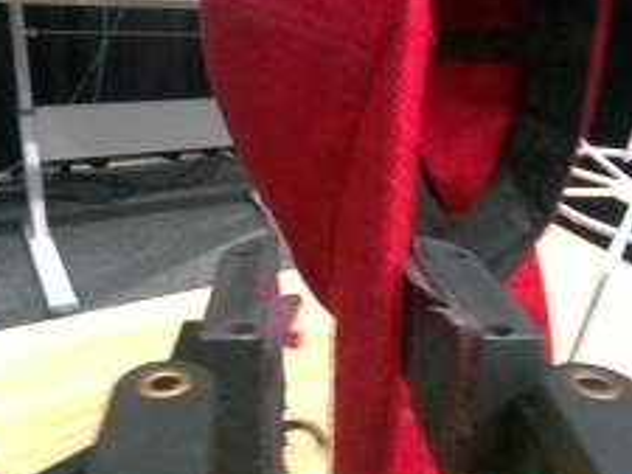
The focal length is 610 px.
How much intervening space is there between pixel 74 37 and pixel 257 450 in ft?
6.31

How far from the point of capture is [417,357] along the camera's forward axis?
91mm

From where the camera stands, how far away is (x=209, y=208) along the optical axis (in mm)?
2039

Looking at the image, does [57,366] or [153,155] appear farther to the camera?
[153,155]

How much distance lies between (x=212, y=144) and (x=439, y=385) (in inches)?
72.34

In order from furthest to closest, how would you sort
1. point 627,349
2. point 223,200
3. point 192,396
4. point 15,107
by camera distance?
point 223,200 → point 15,107 → point 627,349 → point 192,396

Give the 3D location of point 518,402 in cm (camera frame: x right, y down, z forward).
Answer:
(2.4, 2.0, 7.4)

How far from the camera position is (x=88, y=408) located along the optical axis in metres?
0.40

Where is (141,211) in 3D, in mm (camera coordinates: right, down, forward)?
(-567, -81, 1963)

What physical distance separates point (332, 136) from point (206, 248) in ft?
5.70

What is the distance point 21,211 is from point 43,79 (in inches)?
16.19

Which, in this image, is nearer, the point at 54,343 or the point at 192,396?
the point at 192,396

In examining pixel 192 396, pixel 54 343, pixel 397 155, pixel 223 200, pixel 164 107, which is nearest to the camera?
pixel 192 396

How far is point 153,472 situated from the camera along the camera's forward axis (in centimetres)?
5.5

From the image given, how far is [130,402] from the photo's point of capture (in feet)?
0.21

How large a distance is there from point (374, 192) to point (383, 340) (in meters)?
0.02

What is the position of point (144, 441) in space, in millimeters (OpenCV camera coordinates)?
(-17, 20, 59)

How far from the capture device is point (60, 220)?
1840 millimetres

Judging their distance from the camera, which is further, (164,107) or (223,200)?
(223,200)

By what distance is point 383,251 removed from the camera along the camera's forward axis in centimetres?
9.3

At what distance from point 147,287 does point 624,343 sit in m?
1.26

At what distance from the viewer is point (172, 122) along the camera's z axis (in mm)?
1755

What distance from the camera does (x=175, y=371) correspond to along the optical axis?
2.77 inches
